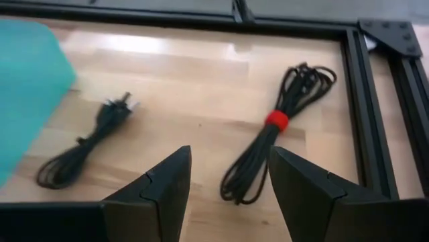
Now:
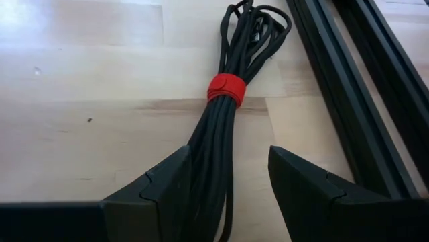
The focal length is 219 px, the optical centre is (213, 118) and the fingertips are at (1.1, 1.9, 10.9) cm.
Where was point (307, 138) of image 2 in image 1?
[332, 163]
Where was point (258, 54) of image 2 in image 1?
[306, 99]
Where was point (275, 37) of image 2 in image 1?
[323, 88]
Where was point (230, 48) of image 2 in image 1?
[286, 93]
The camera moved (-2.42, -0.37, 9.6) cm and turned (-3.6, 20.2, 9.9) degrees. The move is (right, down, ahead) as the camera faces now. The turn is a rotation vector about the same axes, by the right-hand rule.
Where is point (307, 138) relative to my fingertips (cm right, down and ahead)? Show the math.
In image 1: (332, 163)
Lens distortion: small
With the camera's turn undone = (332, 163) rotated by (3.6, -20.2, -9.9) degrees = (249, 132)
Shift in x = 249 - 307 = -58 px
Pixels from centre = 249 - 213 = 36 px
Depth = (focal length * move right - pixels from centre * move ahead) / shift = (219 * (-2.42) - 36 * 9.6) / (-58) = (-529.98 - 345.6) / (-58) = -875.58 / (-58) = 15.1 cm
Right of the camera = (x - centre x) * depth / focal length = (307 - 213) * 15.1 / 219 = 6.5 cm
Down from the camera = (y - centre y) * depth / focal length = (138 - 118) * 15.1 / 219 = 1.4 cm
From the fingertips = (right, down, depth) - fingertips = (6.5, 1.4, 15.1) - (1.1, 1.9, 10.9) = (5.4, -0.5, 4.2) cm
Would the fingertips close on that exact spot? no
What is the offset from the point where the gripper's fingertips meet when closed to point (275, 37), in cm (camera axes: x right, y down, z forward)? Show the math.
In image 1: (323, 88)
Lens distortion: small
With the camera's turn undone = (323, 88) rotated by (3.6, -20.2, -9.9) degrees = (232, 67)
Shift in x = 232 - 275 = -43 px
Pixels from centre = 232 - 213 = 19 px
Depth = (focal length * move right - pixels from centre * move ahead) / shift = (219 * (-2.42) - 19 * 9.6) / (-43) = (-529.98 - 182.4) / (-43) = -712.38 / (-43) = 16.6 cm
Right of the camera = (x - centre x) * depth / focal length = (275 - 213) * 16.6 / 219 = 4.7 cm
Down from the camera = (y - centre y) * depth / focal length = (37 - 118) * 16.6 / 219 = -6.1 cm
From the fingertips = (right, down, depth) - fingertips = (4.7, -6.1, 16.6) - (1.1, 1.9, 10.9) = (3.6, -8.0, 5.7) cm
Would the fingertips close on that exact spot? no
